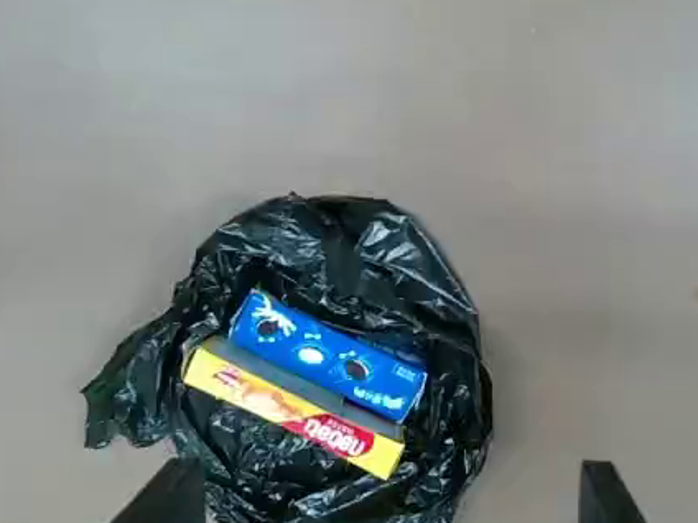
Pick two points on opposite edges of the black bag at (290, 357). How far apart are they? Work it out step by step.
Physical span ≈ 33.2 cm
Edges: (178, 284), (472, 477)
Span in the image = √((472 - 178)² + (477 - 284)²) = 352 px
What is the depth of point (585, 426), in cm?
66.3
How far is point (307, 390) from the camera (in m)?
0.563
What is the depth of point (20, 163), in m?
0.592
